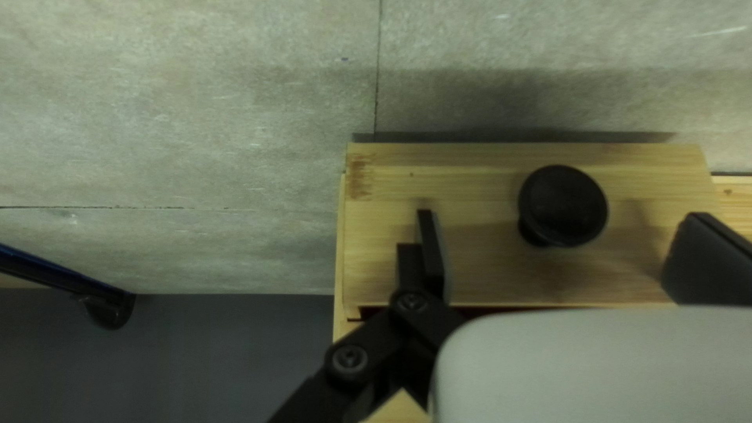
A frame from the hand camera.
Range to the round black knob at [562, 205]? Maybe 160 millimeters.
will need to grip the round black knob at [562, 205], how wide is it Best guess: 32 millimeters.
